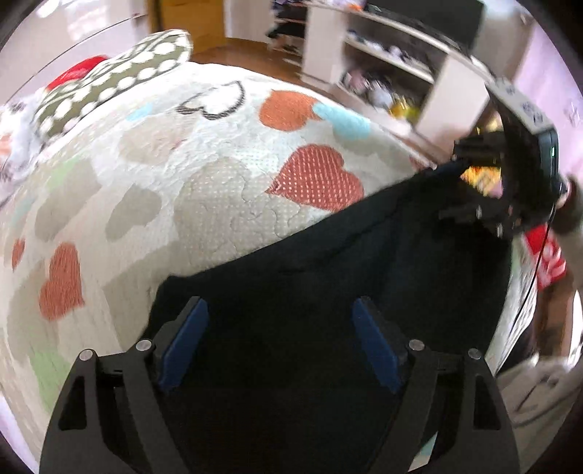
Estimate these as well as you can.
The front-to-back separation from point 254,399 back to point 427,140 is 900 millimeters.
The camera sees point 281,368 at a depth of 131 millimeters.
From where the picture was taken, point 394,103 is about 1027 millimeters away.
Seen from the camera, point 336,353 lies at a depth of 137 millimeters.
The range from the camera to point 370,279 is 163 millimeters.
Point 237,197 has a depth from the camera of 197 millimeters.
